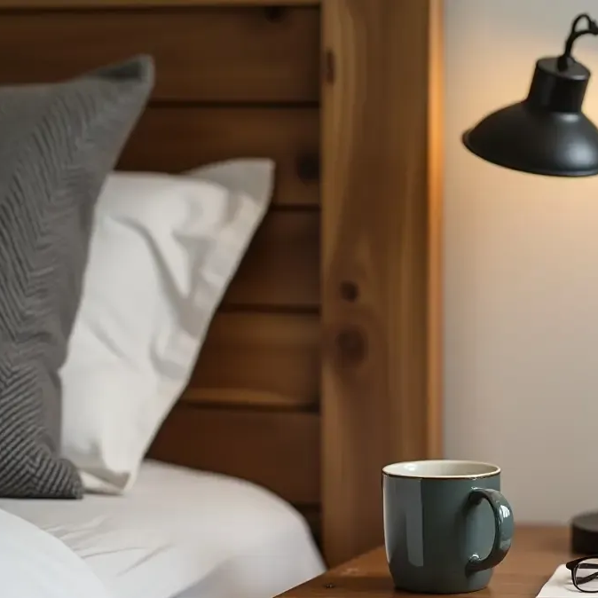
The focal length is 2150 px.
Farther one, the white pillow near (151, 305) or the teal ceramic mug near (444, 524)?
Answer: Checking the white pillow near (151, 305) against the teal ceramic mug near (444, 524), the farther from the camera turns out to be the white pillow.
